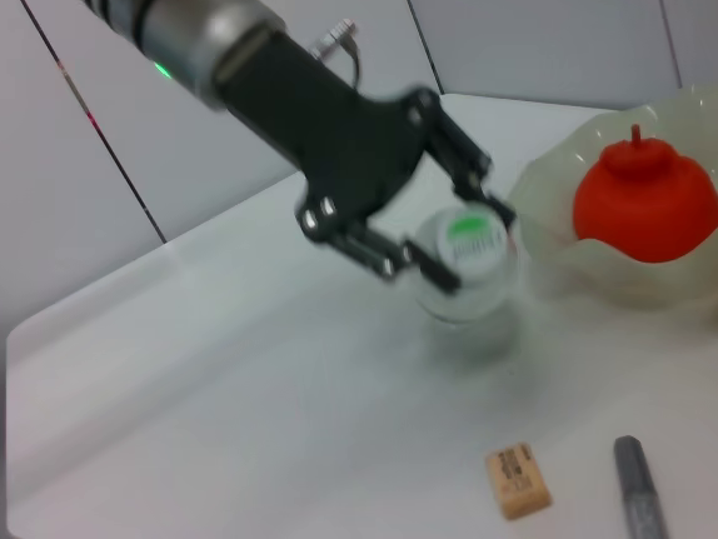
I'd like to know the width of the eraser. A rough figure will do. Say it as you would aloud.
twenty-three millimetres

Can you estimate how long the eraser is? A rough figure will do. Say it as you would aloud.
thirty-three millimetres

